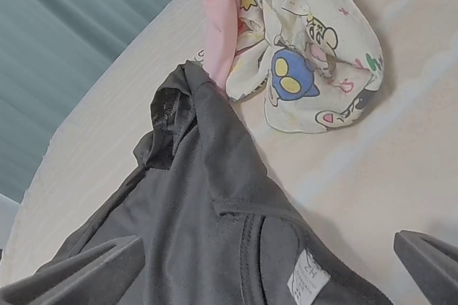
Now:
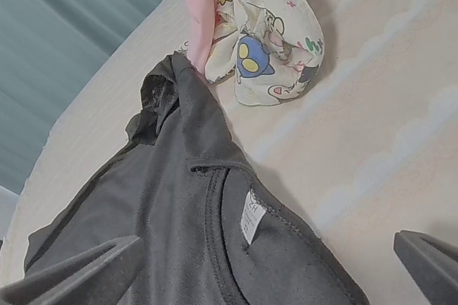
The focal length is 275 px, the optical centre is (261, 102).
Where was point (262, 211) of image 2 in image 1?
[325, 278]
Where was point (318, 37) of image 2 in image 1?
[378, 53]
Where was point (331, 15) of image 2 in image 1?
[378, 24]
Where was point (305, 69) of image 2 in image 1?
[364, 92]
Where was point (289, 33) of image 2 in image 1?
[345, 48]
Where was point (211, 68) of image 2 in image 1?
[234, 83]
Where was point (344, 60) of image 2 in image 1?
[406, 81]
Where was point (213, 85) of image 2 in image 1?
[236, 103]
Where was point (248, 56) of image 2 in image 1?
[288, 74]
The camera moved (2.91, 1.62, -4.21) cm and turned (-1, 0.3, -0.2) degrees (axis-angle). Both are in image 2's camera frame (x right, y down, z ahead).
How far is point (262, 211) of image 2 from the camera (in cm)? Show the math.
In image 1: (325, 278)
Lens distortion: too large to triangulate
Depth by eye ≈ 16.4 cm
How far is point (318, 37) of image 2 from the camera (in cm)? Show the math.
In image 1: (378, 53)
Lens distortion: too large to triangulate
Depth by eye ≈ 20.5 cm
